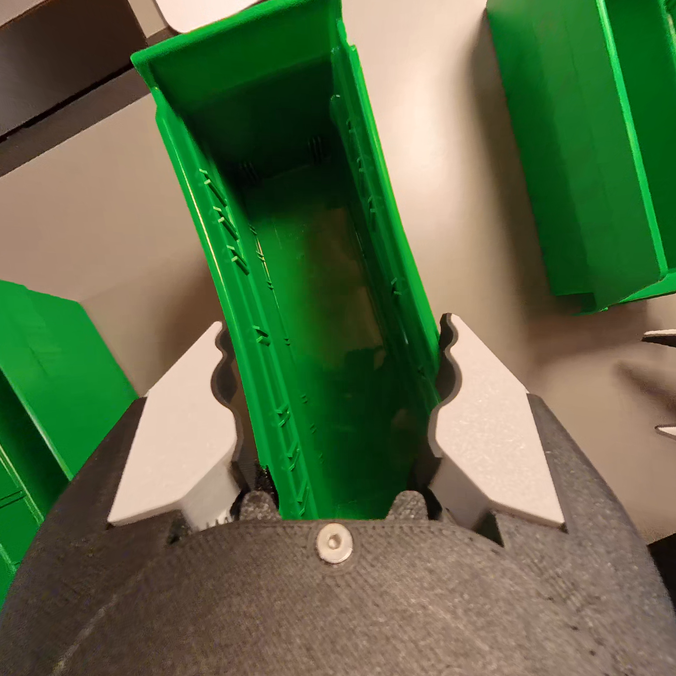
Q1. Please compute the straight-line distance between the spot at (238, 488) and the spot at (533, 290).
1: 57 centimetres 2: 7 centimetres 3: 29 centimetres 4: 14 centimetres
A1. 3

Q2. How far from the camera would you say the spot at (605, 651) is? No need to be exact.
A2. 4 centimetres

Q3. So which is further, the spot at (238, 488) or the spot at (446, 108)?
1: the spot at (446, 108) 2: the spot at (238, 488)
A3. 1

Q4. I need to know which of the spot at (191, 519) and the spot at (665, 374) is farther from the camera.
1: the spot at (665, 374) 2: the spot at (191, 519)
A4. 1

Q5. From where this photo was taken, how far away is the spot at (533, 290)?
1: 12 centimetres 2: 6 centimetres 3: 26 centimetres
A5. 3

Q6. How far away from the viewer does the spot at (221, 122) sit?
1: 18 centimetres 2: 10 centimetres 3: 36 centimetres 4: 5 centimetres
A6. 1

